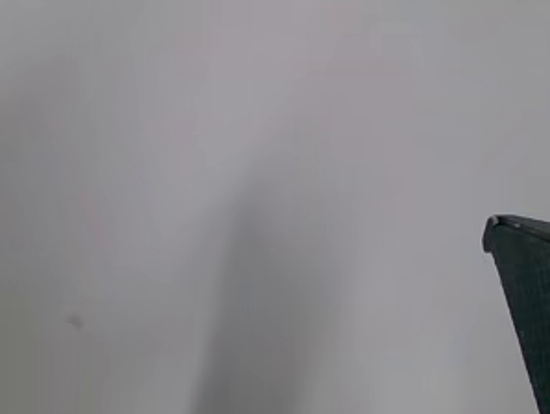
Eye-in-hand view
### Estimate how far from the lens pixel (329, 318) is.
6.1 in

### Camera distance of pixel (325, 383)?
5.7 in

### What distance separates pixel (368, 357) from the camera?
5.9 in

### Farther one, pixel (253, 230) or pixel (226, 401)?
Pixel (253, 230)

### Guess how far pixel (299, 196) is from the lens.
6.9 in

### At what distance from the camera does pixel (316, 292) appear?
6.2 in

